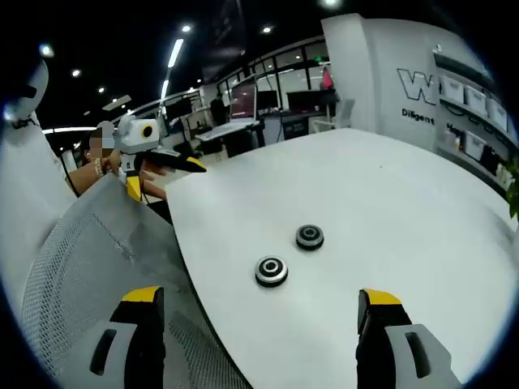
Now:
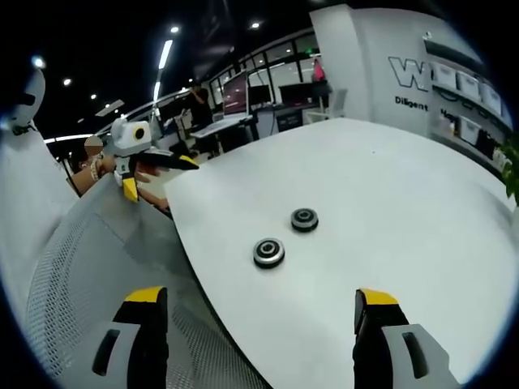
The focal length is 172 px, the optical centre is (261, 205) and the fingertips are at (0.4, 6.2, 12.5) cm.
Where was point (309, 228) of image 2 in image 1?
[314, 247]
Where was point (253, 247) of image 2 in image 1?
[255, 264]
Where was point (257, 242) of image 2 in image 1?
[260, 259]
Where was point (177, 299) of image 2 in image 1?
[174, 307]
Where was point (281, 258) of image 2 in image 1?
[284, 277]
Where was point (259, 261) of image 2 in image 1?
[262, 279]
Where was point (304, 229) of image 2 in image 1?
[309, 247]
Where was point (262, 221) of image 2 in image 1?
[265, 235]
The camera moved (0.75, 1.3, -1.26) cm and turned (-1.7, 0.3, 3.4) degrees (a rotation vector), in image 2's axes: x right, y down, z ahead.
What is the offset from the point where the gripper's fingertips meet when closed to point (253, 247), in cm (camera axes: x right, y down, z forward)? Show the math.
Same point in image 1: (255, 264)
Lens distortion: too large to triangulate
Depth by eye ≈ 23.3 cm
Right of the camera ≈ -1.2 cm
Down from the camera ≈ 5.9 cm
Offset = (right, down, depth) - fingertips = (-1.2, 5.9, 23.3) - (0.4, 6.2, 12.5) = (-1.6, -0.3, 10.8) cm
Would closing now pinch that exact spot? no
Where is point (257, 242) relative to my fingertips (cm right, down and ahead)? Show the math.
Same point in image 1: (260, 259)
Lens distortion: too large to triangulate
Depth by eye ≈ 23.9 cm
Right of the camera ≈ -0.6 cm
Down from the camera ≈ 5.3 cm
Offset = (right, down, depth) - fingertips = (-0.6, 5.3, 23.9) - (0.4, 6.2, 12.5) = (-1.0, -0.9, 11.4) cm
Would closing now pinch that exact spot? no
